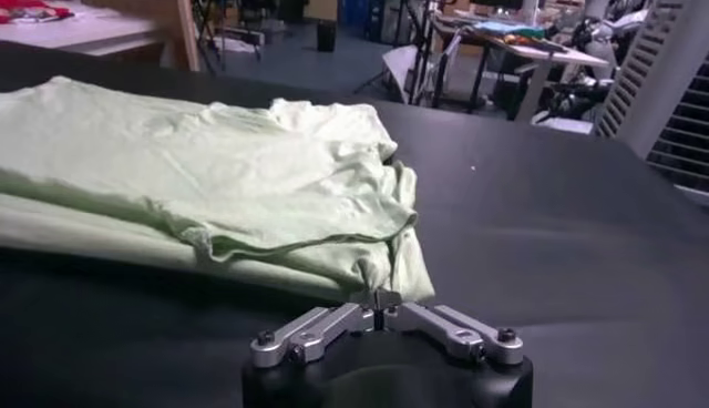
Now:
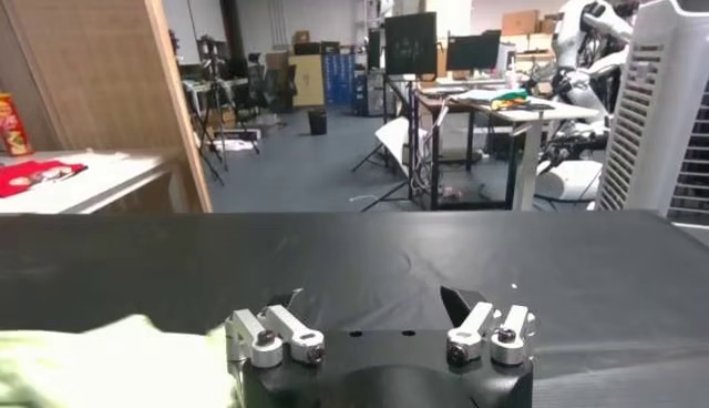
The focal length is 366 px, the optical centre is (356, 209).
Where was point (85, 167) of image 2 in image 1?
[71, 14]
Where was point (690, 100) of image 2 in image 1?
[697, 51]
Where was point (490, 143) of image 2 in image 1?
[496, 90]
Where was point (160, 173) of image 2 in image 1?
[151, 40]
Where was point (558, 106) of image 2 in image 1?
[571, 52]
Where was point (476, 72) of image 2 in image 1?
[500, 10]
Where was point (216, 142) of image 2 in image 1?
[216, 38]
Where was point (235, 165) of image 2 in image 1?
[233, 66]
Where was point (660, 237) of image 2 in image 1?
[620, 158]
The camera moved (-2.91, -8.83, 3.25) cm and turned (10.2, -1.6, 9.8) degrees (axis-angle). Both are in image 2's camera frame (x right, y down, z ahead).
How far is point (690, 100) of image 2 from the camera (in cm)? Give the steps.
Same point in image 1: (697, 51)
Lens distortion: small
Corrected for the turn = (697, 51) rotated by (-10.2, 1.6, -9.8) degrees = (666, 68)
Parallax in y = 68 - 100 = -32 px
Pixels from centre = 68 - 209 = -141 px
Depth = (focal length · move down - pixels from centre · move ahead) / parallax = (366 · (-8.83) - (-141) · 3.25) / (-32) = (-3231.78 - (-458.25)) / (-32) = -2773.53 / (-32) = 86.7 cm
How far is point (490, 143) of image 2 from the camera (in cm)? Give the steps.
Same point in image 1: (496, 90)
Lens distortion: small
Corrected for the turn = (496, 90) rotated by (-10.2, 1.6, -9.8) degrees = (485, 136)
Parallax in y = 136 - 143 = -7 px, too small to triangulate
Estimated depth ≈ 381.2 cm
